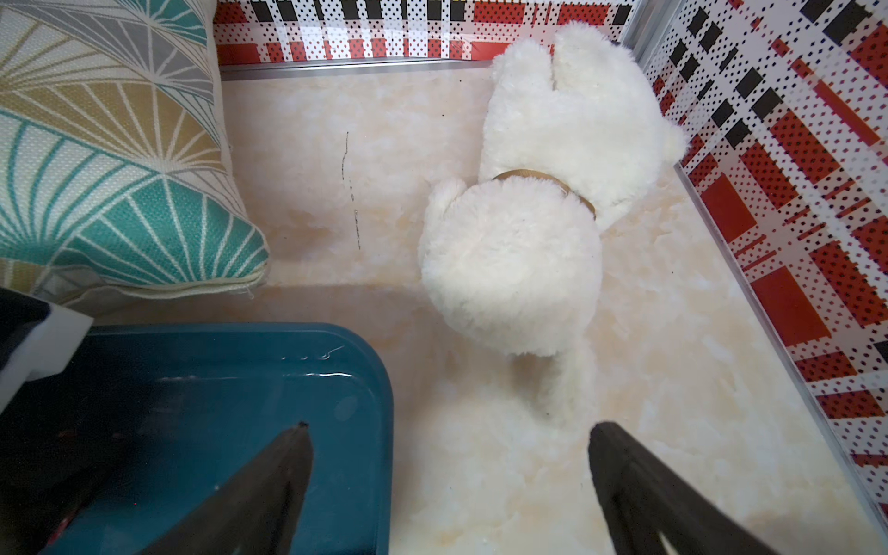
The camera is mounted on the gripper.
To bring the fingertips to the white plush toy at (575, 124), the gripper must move 86 mm to the right, 78 mm up and 173 mm forward.
